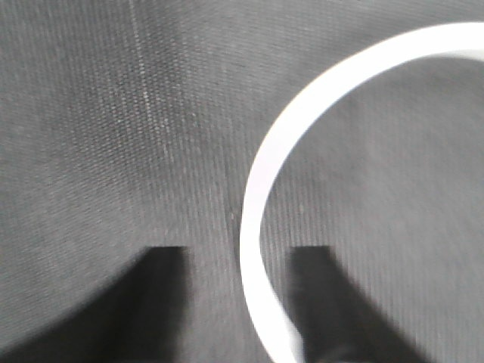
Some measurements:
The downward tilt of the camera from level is 76°.
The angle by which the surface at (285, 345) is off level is 17°.
